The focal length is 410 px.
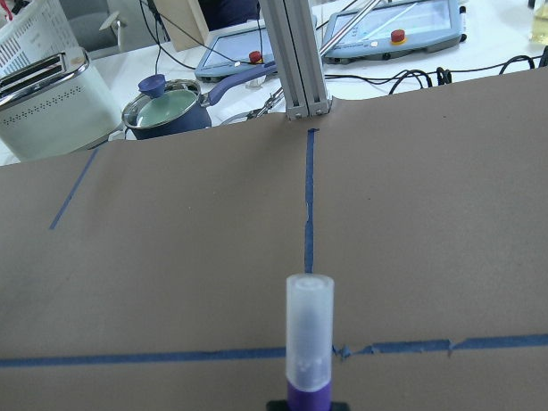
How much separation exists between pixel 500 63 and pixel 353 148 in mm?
424

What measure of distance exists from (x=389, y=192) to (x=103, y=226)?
40.0 cm

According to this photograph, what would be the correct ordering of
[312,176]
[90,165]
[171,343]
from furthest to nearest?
1. [90,165]
2. [312,176]
3. [171,343]

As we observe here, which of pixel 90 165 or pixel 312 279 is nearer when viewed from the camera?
pixel 312 279

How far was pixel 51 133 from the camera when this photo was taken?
0.87 m

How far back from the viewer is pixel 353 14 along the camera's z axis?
1028 millimetres

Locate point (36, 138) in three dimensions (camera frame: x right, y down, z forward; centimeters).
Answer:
(-50.2, -14.1, 86.6)

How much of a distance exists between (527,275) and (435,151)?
19.8 cm

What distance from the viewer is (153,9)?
1.18 metres

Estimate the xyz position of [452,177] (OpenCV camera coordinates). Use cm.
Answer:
(21.0, -3.3, 48.8)

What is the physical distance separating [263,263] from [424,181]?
0.22 m

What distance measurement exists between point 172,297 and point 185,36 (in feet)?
3.06

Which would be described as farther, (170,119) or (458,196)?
(170,119)

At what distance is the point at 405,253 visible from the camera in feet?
1.43

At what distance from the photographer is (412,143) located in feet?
1.79

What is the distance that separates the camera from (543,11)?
0.76 metres

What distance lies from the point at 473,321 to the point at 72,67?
0.86 metres

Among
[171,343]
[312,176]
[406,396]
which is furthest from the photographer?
[312,176]

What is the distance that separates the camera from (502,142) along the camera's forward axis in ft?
1.66

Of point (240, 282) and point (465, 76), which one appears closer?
point (240, 282)

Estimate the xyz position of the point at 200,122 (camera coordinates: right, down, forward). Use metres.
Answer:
(-0.147, -0.166, 0.823)

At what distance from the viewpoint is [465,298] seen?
385 millimetres

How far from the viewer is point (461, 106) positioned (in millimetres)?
571
